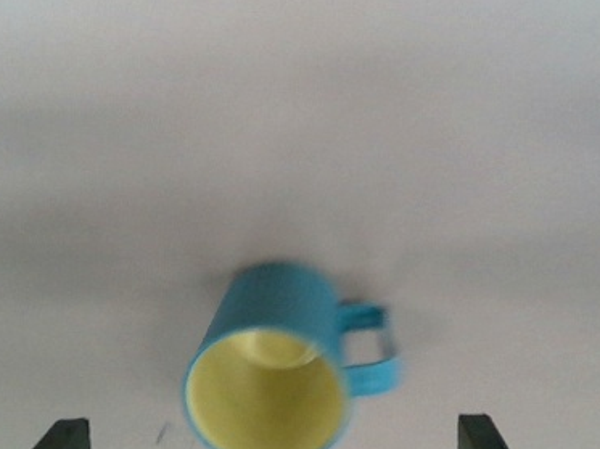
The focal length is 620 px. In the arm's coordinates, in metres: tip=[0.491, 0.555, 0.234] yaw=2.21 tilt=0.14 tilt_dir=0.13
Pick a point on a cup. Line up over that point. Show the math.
Cup: at (272, 369)
Where the gripper would land: (320, 206)
Gap right in the image: about -0.029 m
Gap up in the image: about -0.096 m
Image right, in the arm's axes = (cos(yaw), sin(yaw)) = (cos(2.21), sin(2.21)) = (-0.597, 0.803)
Image up, in the arm's axes = (-sin(yaw), cos(yaw)) = (-0.803, -0.597)
Move = gap right * image right + gap up * image up = -0.029 * (-0.597, 0.803) + (-0.096) * (-0.803, -0.597) = (0.094, 0.034) m
New position = tip + move = (0.491, 0.555) + (0.094, 0.034) = (0.585, 0.589) m
Length of the move = sqrt(0.094^2 + 0.034^2) = 0.100 m
Lined up to begin with (within 0.02 m)? 0.100 >= 0.02, so no
